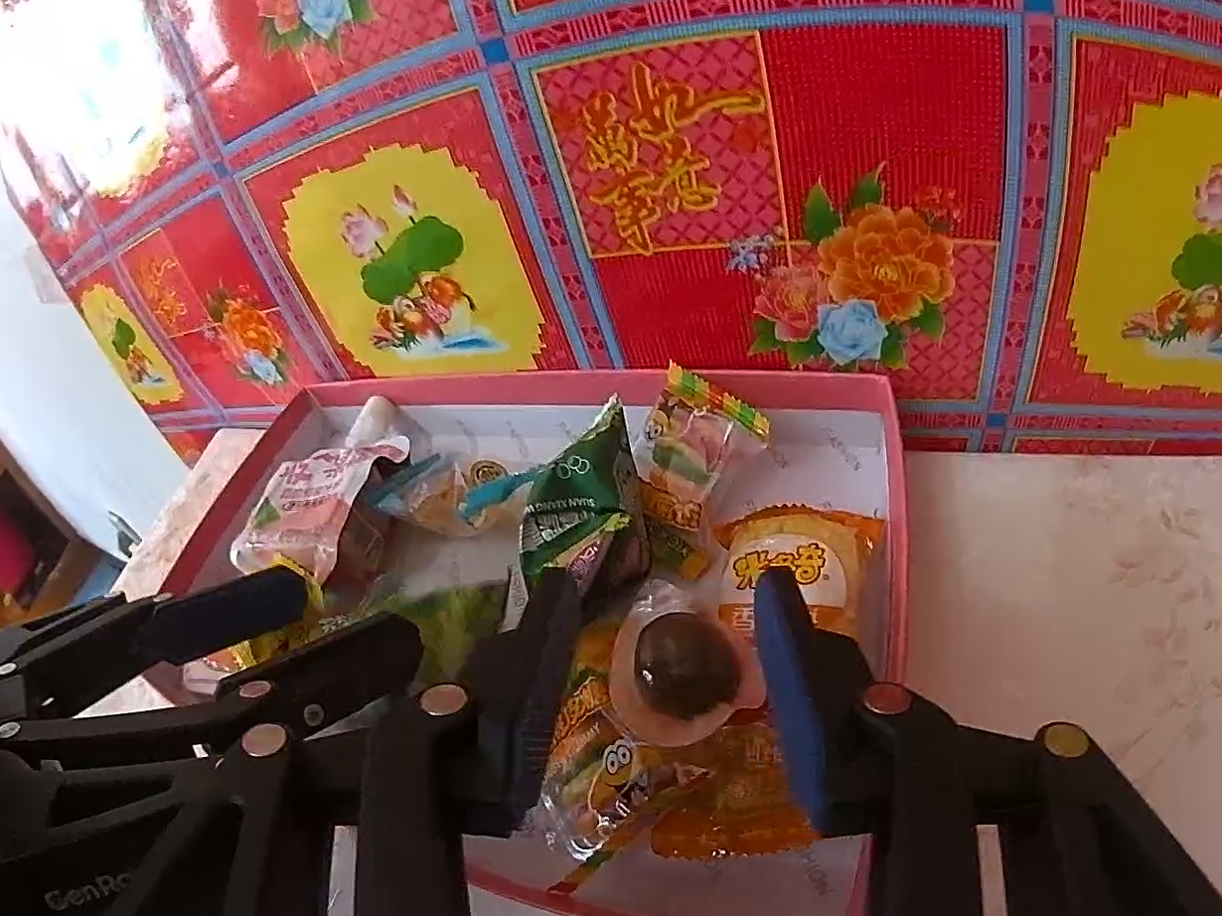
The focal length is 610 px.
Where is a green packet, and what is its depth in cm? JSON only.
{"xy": [582, 524], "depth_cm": 17.4}
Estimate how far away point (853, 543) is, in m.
0.161
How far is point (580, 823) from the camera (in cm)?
11.8
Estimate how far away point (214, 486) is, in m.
0.284
